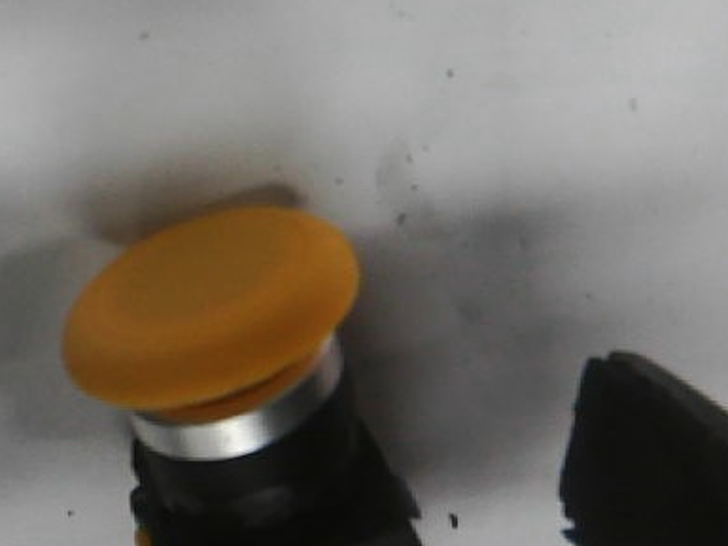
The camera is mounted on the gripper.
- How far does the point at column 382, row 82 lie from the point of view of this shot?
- Roughly 0.133 metres.
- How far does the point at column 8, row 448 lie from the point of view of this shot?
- Roughly 0.137 metres.
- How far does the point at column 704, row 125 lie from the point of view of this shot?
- Roughly 0.149 metres.
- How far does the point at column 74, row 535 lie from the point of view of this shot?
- Roughly 0.145 metres.
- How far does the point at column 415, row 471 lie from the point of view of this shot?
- Roughly 0.158 metres.
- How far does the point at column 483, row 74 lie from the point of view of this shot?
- Roughly 0.136 metres.
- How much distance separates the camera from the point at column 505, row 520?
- Roughly 0.166 metres.
